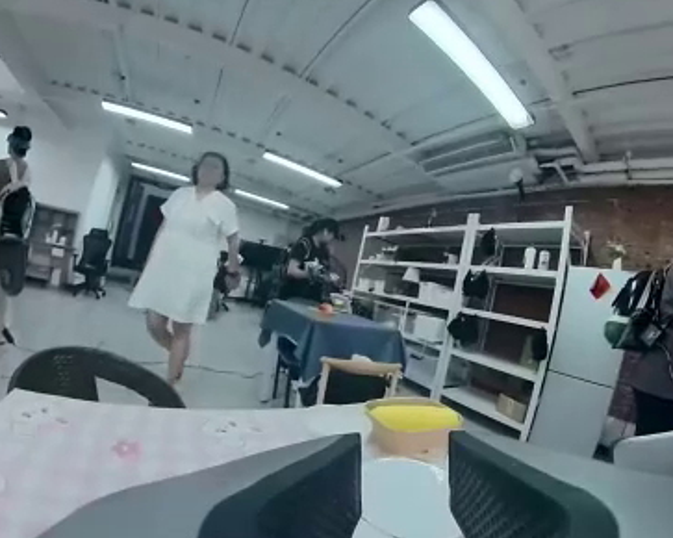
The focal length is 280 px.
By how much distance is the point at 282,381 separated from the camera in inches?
92.59

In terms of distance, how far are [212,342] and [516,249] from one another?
151.34 inches

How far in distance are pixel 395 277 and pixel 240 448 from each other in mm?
3486

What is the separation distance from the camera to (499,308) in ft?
9.081

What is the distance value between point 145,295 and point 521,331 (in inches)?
128.45

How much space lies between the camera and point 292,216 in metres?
6.311

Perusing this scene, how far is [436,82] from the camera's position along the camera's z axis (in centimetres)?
227.5

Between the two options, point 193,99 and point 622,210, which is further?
point 193,99

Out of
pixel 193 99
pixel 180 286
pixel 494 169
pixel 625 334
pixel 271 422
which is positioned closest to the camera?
pixel 271 422

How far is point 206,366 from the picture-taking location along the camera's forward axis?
262.7cm

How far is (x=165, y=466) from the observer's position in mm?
262

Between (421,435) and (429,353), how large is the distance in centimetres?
267.3

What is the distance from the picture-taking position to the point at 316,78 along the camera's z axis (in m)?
2.712

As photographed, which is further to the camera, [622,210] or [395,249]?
[395,249]

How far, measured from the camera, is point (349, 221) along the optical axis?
246.56 inches

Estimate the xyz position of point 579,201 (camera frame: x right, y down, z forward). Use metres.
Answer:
(2.533, -0.813, 2.280)

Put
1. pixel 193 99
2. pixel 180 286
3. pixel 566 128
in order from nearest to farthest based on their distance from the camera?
pixel 180 286 < pixel 566 128 < pixel 193 99

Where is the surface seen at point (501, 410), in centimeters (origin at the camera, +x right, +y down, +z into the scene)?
(142.3, 126.8, 200.6)

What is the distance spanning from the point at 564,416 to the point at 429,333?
1.522 m

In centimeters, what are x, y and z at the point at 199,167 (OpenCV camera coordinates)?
(-93.6, -67.9, 185.9)

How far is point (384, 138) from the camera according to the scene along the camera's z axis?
3234 millimetres

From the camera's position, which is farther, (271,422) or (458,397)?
(458,397)

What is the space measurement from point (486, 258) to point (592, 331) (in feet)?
4.873
